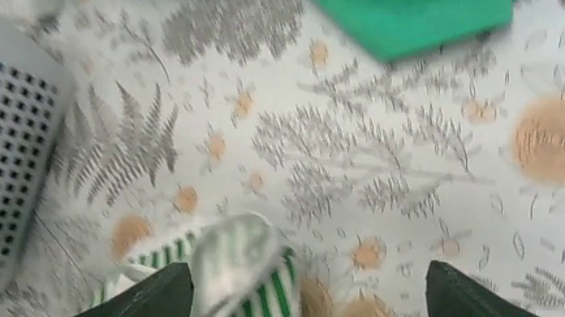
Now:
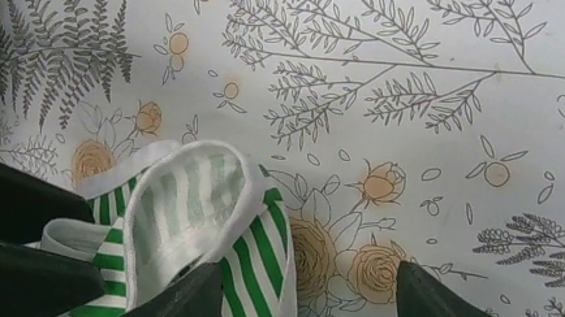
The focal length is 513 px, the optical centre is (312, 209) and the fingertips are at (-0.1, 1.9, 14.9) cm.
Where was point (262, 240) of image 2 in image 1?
[278, 287]
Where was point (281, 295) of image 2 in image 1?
out of view
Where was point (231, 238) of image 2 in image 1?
[257, 280]
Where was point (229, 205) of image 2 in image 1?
[256, 258]
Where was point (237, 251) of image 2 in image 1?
[259, 294]
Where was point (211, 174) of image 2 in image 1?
[245, 235]
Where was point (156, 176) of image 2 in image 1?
[209, 236]
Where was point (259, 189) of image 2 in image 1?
[280, 245]
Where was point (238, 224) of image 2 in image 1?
[264, 270]
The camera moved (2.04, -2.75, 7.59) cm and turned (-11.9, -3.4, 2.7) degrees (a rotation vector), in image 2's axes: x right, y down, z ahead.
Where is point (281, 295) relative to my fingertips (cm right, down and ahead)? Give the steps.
In image 1: out of view, so can't triangulate
Depth by eye ≈ 18.7 cm
Right of the camera = (x - centre x) × depth / focal length = (281 - 312) × 18.7 / 513 = -1.1 cm
Down from the camera = (y - centre y) × depth / focal length = (295 - 209) × 18.7 / 513 = 3.1 cm
Offset = (right, down, depth) - fingertips = (-1.1, 3.1, 18.7) - (-0.1, 1.9, 14.9) = (-1.0, 1.2, 3.8) cm
Would closing now pinch that exact spot? no
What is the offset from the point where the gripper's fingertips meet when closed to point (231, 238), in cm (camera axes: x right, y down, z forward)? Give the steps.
In image 1: (257, 280)
Lens distortion: small
Corrected for the turn = (257, 280) rotated by (11.9, 3.4, -2.7) degrees = (289, 175)
Parallax in y = 175 - 238 = -63 px
Pixels from centre = 175 - 209 = -34 px
Depth = (focal length × move down - pixels from centre × move ahead) / parallax = (513 × (-2.75) - (-34) × 7.59) / (-63) = (-1410.75 - (-258.06)) / (-63) = -1152.69 / (-63) = 18.3 cm
Right of the camera = (x - centre x) × depth / focal length = (231 - 312) × 18.3 / 513 = -2.9 cm
Down from the camera = (y - centre y) × depth / focal length = (238 - 209) × 18.3 / 513 = 1.0 cm
Offset = (right, down, depth) - fingertips = (-2.9, 1.0, 18.3) - (-0.1, 1.9, 14.9) = (-2.8, -0.9, 3.4) cm
Would closing now pinch that exact spot? no
